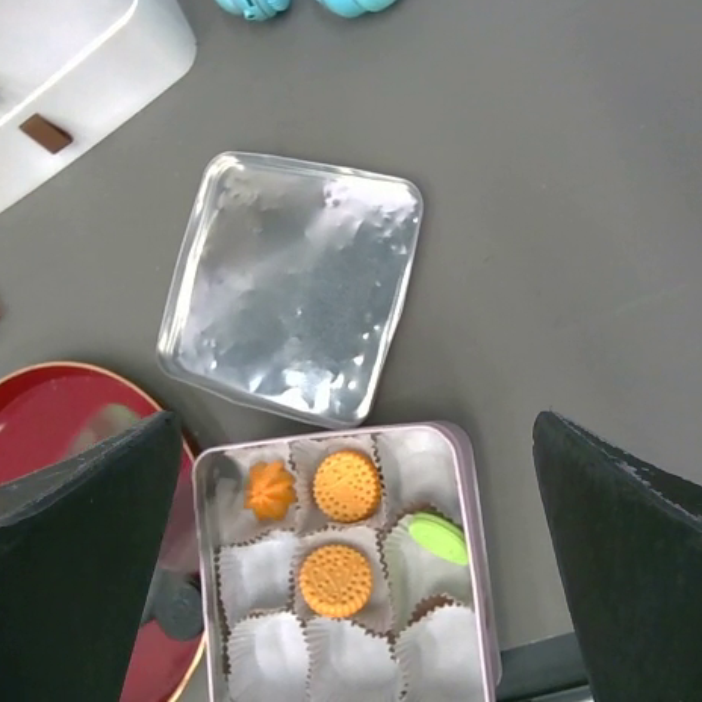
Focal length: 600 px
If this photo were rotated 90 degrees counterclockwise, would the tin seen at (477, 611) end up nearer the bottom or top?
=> top
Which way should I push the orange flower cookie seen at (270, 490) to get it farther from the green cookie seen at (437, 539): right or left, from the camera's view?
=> left
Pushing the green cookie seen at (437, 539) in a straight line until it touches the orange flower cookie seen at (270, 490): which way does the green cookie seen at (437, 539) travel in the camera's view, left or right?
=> left
